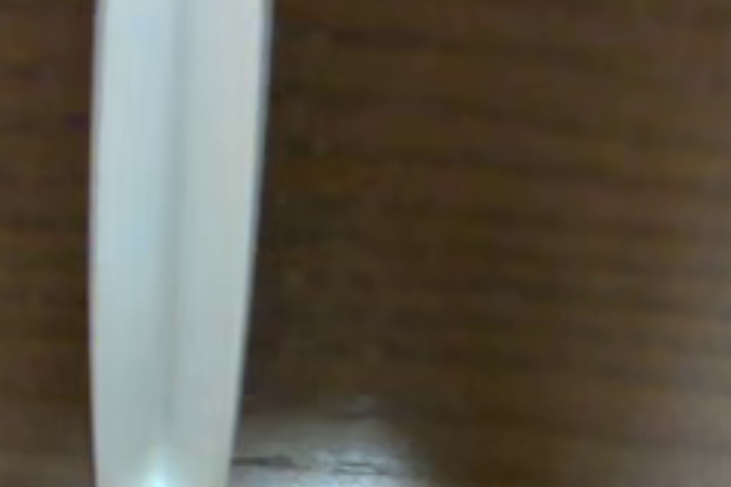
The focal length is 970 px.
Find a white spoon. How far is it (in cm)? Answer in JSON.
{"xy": [176, 271], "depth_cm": 7.3}
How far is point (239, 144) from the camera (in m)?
0.07
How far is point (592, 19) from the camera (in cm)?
7.0
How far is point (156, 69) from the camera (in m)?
0.07
